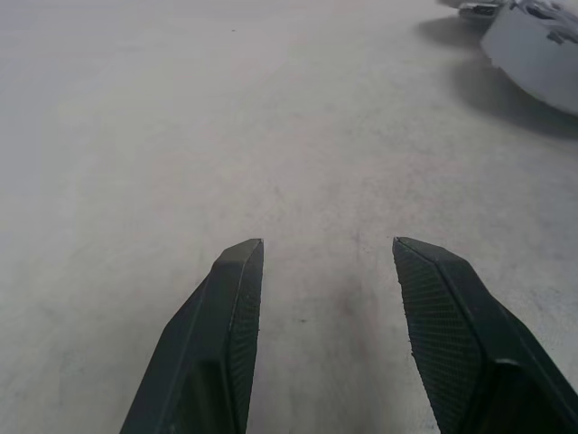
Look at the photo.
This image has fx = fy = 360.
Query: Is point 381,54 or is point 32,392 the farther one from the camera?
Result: Point 381,54
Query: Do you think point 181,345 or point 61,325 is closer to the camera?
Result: Point 181,345
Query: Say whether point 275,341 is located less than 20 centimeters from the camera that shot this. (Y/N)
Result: Y
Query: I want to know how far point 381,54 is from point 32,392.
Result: Roughly 24.9 centimeters
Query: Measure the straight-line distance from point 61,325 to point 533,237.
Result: Roughly 17.0 centimeters
